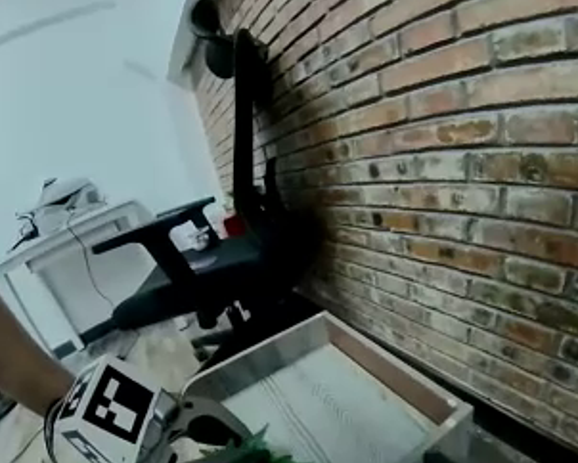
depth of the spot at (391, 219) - 66 cm
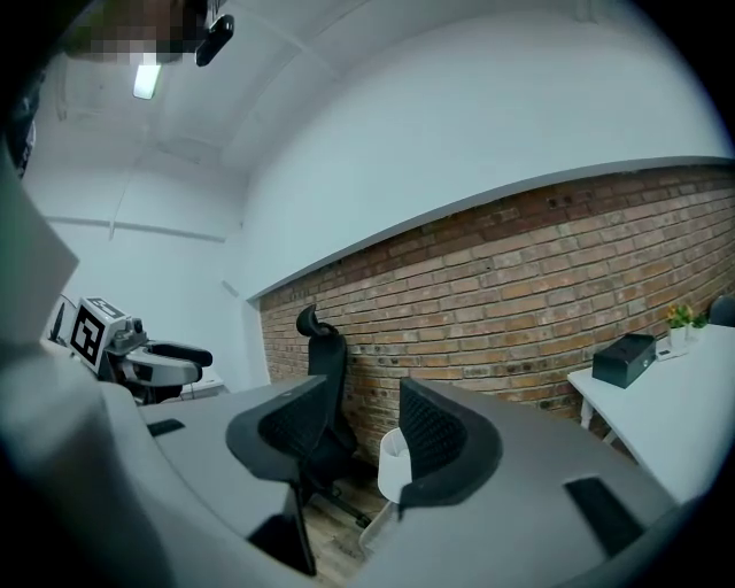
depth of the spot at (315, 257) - 97 cm
